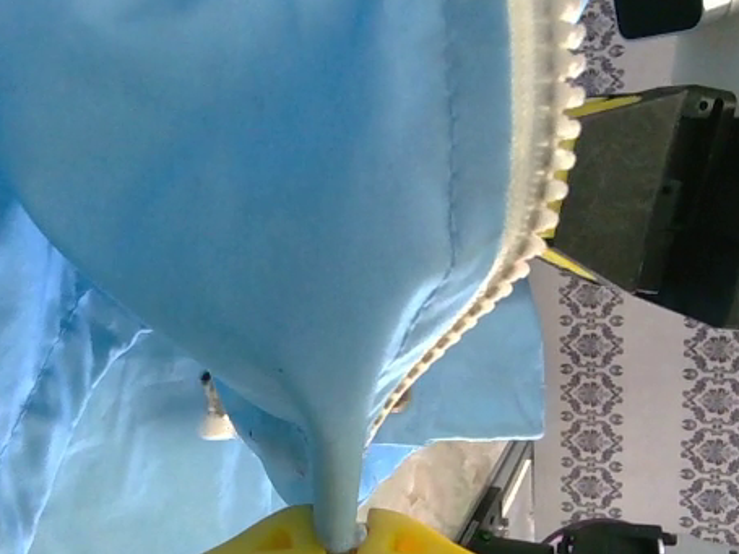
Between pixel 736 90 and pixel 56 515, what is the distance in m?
0.239

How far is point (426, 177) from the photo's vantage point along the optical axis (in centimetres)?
7.4

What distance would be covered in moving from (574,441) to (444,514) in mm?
376

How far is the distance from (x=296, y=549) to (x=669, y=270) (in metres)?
0.170

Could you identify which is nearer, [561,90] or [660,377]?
[561,90]

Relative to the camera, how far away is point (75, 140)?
7.9cm

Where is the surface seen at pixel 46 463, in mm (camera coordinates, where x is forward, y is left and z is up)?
(140, 74, -43)

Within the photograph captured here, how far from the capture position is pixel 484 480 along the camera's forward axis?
0.579 m

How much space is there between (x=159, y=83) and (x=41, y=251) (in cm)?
7.7

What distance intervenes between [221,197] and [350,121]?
18 mm

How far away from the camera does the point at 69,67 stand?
77mm

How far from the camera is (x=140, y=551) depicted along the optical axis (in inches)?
6.76

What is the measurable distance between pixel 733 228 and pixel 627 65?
1.938 feet

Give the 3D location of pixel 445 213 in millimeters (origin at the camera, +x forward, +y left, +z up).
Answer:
(75, -9, 7)

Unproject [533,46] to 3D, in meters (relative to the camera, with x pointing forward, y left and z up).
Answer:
(0.073, -0.018, 0.025)

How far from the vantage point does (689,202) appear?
0.200 m

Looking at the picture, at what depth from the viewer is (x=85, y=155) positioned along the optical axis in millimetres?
80

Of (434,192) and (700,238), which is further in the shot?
(700,238)

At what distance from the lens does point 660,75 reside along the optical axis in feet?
2.303

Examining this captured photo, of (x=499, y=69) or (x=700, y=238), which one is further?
(x=700, y=238)

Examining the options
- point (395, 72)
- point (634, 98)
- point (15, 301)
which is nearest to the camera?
point (395, 72)

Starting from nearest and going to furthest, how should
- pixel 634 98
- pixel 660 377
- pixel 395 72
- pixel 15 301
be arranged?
pixel 395 72, pixel 15 301, pixel 634 98, pixel 660 377

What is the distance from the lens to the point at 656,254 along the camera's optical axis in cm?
20.3
